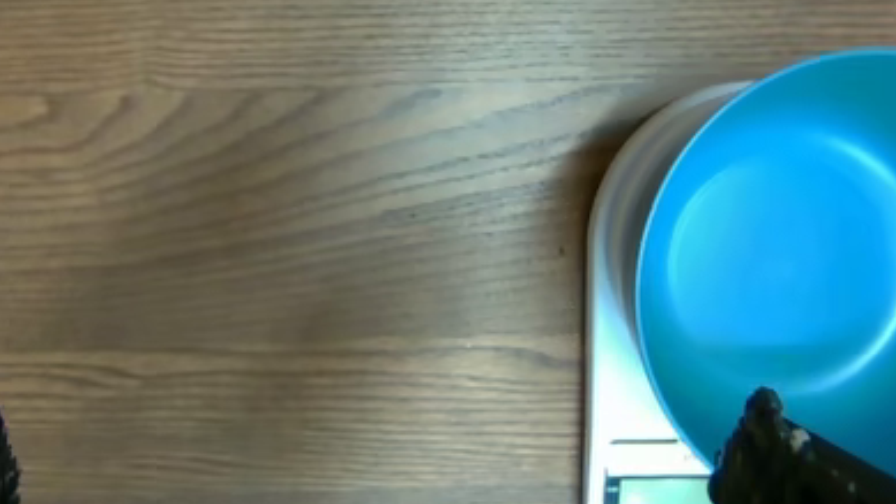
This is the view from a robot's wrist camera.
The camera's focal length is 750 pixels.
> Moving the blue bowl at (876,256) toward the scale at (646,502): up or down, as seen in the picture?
Down.
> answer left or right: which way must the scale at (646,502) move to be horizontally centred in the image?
Left.
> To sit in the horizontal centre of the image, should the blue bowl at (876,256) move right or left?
Left.
